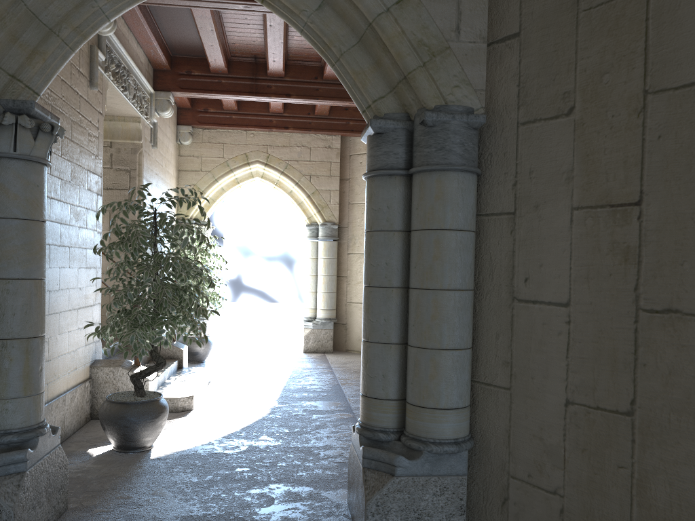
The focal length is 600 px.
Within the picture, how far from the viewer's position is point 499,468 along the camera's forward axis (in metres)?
2.37

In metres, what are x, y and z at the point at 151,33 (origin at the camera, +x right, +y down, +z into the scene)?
(-1.73, -2.25, 5.30)

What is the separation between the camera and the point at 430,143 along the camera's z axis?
233cm

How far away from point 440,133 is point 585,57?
56 centimetres

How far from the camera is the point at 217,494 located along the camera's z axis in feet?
9.71

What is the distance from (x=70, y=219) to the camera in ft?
12.7

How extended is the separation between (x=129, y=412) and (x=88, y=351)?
3.35 ft

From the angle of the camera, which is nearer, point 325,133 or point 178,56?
point 178,56

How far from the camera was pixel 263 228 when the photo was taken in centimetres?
985

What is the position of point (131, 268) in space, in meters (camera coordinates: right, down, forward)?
(-1.38, -0.13, 3.83)

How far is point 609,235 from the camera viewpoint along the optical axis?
199 centimetres

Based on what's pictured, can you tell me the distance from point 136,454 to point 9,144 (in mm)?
1998

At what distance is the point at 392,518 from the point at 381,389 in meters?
0.50

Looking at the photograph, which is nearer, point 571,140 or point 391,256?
point 571,140

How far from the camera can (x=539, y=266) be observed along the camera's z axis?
87.2 inches

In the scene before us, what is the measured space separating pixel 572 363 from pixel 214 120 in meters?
6.65

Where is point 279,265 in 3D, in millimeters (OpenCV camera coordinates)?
(-1123, -377, 9898)

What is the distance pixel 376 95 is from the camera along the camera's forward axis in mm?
2453

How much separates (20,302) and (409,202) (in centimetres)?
158

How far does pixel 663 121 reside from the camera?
1844 millimetres

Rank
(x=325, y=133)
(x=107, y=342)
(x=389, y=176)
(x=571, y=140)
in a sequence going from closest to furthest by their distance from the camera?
(x=571, y=140)
(x=389, y=176)
(x=107, y=342)
(x=325, y=133)

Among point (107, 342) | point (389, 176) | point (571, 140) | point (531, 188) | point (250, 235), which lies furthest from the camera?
point (250, 235)

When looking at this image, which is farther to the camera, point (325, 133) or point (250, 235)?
point (250, 235)
